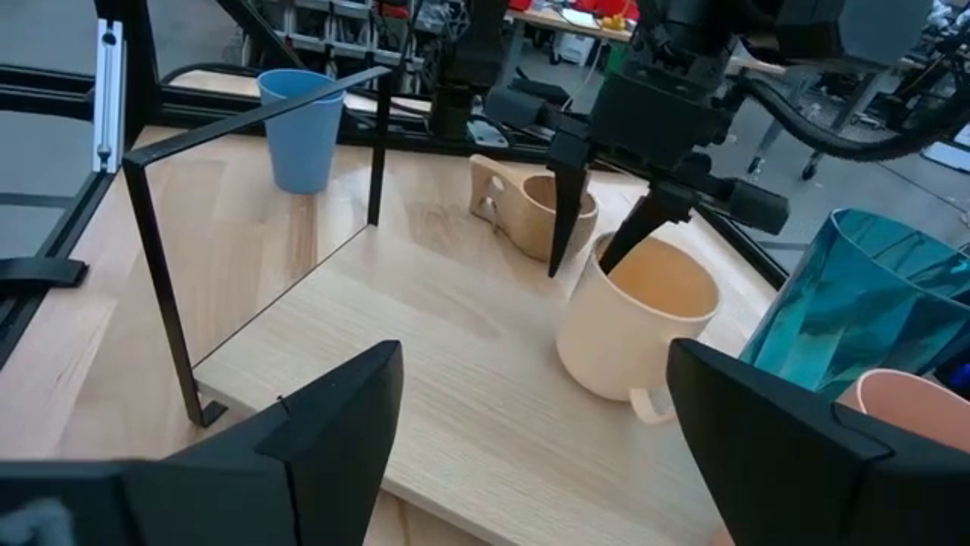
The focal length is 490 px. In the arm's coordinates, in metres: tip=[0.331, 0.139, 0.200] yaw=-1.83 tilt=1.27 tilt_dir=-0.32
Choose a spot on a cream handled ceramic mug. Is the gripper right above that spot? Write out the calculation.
Cream handled ceramic mug: pixel (637, 314)
Going straight down, the gripper lands: below the image
Gap right in the image ~ 0.094 m
Gap up in the image ~ 0.132 m
Image right, in the arm's axes = (cos(yaw), sin(yaw)) = (cos(-1.83), sin(-1.83)) = (-0.256, -0.967)
Image up, in the arm's axes = (-sin(yaw), cos(yaw)) = (0.967, -0.256)
Move = gap right * image right + gap up * image up = 0.094 * (-0.256, -0.967) + 0.132 * (0.967, -0.256) = (0.104, -0.125) m
New position = tip + move = (0.331, 0.139) + (0.104, -0.125) = (0.435, 0.014) m
Distance to move = sqrt(0.104**2 + (-0.125)**2) = 0.163 m
Lined up (within 0.02 m)? 0.163 >= 0.02, so no
